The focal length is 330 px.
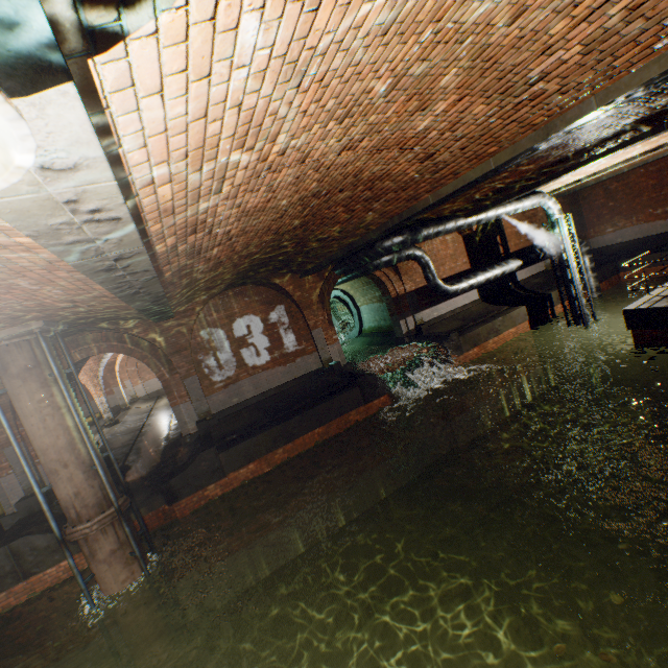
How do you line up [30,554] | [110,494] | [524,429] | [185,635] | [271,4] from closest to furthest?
[271,4]
[110,494]
[30,554]
[185,635]
[524,429]

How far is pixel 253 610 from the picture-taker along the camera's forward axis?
32.2ft

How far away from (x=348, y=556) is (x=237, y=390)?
6690 millimetres

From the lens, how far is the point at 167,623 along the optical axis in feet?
25.6

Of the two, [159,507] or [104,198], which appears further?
[159,507]

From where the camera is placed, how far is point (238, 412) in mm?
12156

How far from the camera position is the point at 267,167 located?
3.14 meters

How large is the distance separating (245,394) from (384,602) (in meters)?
7.76

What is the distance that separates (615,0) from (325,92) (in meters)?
2.11

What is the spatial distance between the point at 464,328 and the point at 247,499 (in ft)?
36.5

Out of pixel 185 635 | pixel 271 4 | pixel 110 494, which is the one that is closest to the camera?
pixel 271 4

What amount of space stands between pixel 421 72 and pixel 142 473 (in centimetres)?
1298

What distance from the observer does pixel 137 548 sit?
7332mm

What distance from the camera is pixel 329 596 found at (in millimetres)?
9828

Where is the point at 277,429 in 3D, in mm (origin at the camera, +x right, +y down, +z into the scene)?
(-1815, 3047, 10656)

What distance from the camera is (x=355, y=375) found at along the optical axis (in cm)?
1237

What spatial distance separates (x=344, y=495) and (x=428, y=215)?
978 cm

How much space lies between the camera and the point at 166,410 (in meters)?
21.2

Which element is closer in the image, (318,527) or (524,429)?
(318,527)

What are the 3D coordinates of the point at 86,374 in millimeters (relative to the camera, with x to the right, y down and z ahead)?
(-13823, 2241, 18625)

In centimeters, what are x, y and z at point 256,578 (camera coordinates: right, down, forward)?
(-241, 758, 1034)

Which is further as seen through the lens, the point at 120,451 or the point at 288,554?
the point at 120,451

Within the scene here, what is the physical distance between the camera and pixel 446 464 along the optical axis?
13.2 metres
